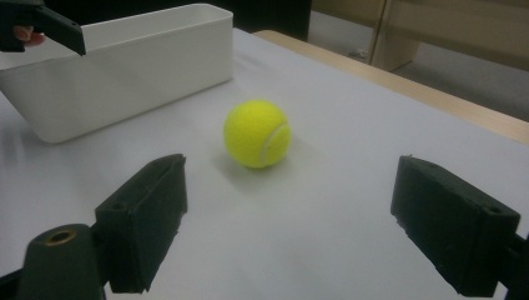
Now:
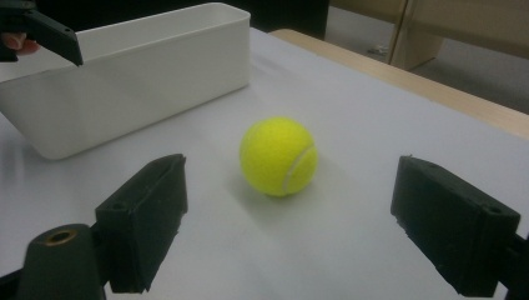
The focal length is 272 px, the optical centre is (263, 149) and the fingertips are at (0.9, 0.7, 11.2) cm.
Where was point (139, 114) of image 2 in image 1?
[132, 103]
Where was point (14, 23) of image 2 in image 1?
[24, 17]
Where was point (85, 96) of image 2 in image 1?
[84, 84]
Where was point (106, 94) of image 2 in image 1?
[104, 83]
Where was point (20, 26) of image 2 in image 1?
[30, 20]
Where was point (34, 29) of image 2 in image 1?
[43, 23]
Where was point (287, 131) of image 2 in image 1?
[264, 110]
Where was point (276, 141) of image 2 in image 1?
[254, 118]
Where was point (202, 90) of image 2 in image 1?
[190, 82]
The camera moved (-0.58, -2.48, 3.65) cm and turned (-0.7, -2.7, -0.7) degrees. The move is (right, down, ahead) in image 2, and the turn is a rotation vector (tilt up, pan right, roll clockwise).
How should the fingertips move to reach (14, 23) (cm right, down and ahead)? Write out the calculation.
Same point in image 1: (24, 17)
Lens distortion: small
Corrected for the turn = (24, 17) rotated by (0.7, 2.7, 0.7) degrees = (46, 15)
Shift in x = 46 − 14 = 32 px
Pixels from centre = 46 − 263 = -217 px
Depth = (focal length × move right − pixels from centre × move ahead) ÷ shift = (272 × (-0.58) − (-217) × 3.65) ÷ 32 = (-157.76 − (-792.05)) ÷ 32 = 634.29 ÷ 32 = 19.8 cm
Right of the camera ≈ -18.3 cm
Down from the camera ≈ -9.3 cm
Offset = (right, down, depth) − fingertips = (-18.3, -9.3, 19.8) − (0.9, 0.7, 11.2) = (-19.2, -10.0, 8.6) cm
Would the fingertips close on that exact spot? no
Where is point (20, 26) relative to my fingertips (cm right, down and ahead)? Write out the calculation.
Same point in image 1: (30, 20)
Lens distortion: small
Corrected for the turn = (30, 20) rotated by (0.7, 2.7, 0.7) degrees = (52, 18)
Shift in x = 52 − 20 = 32 px
Pixels from centre = 52 − 263 = -211 px
Depth = (focal length × move right − pixels from centre × move ahead) ÷ shift = (272 × (-0.58) − (-211) × 3.65) ÷ 32 = (-157.76 − (-770.15)) ÷ 32 = 612.39 ÷ 32 = 19.1 cm
Right of the camera ≈ -17.2 cm
Down from the camera ≈ -8.7 cm
Offset = (right, down, depth) − fingertips = (-17.2, -8.7, 19.1) − (0.9, 0.7, 11.2) = (-18.1, -9.4, 7.9) cm
Would the fingertips close on that exact spot? no
